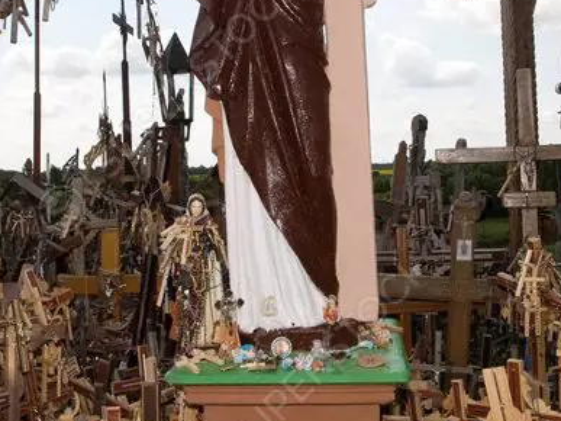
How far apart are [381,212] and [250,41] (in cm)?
531

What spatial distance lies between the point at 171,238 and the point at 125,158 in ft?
17.3

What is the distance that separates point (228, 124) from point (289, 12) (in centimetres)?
72

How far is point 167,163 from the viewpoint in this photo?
9.00 meters

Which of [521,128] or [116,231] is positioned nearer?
[521,128]

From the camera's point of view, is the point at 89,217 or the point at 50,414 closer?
the point at 50,414

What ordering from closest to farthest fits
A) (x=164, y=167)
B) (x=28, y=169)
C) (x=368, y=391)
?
(x=368, y=391) < (x=164, y=167) < (x=28, y=169)

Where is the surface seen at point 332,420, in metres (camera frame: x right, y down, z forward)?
(0.26, 1.03, 4.04)

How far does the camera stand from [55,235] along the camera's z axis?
35.1ft

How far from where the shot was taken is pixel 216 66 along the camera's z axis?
14.4ft

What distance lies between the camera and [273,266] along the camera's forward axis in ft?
14.8

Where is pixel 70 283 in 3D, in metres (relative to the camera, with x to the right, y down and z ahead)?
(-2.28, 0.77, 8.77)

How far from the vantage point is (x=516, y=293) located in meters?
6.04

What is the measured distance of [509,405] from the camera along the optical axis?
4.00 meters

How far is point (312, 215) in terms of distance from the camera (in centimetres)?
446

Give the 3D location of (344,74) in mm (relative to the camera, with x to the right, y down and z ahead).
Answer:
(373, -794, 4535)

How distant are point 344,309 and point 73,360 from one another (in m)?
3.26

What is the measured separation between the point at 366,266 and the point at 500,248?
8157 millimetres

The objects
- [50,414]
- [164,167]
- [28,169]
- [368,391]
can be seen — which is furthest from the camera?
[28,169]

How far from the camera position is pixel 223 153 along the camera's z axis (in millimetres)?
4576

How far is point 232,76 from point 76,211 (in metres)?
6.03

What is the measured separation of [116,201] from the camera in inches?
383
